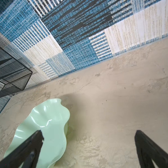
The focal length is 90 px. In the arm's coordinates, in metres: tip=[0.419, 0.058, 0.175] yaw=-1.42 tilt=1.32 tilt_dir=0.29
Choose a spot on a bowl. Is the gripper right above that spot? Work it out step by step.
Bowl: at (49, 128)
Going straight down, the gripper lands at: (125, 163)
Offset right in the picture ~ -0.243 m
Offset up in the picture ~ 0.113 m
Picture right, in the arm's axes = (cos(yaw), sin(yaw)) = (cos(-1.42), sin(-1.42)) = (0.150, -0.989)
Picture up, in the arm's axes = (-sin(yaw), cos(yaw)) = (0.989, 0.150)
Move = offset right * picture right + offset up * picture up = -0.243 * (0.150, -0.989) + 0.113 * (0.989, 0.150) = (0.075, 0.257) m
Target = tip + move = (0.419, 0.058) + (0.075, 0.257) = (0.494, 0.315) m
Distance to move = sqrt(0.075**2 + 0.257**2) = 0.268 m
Lined up (within 0.02 m)? 0.268 >= 0.02, so no
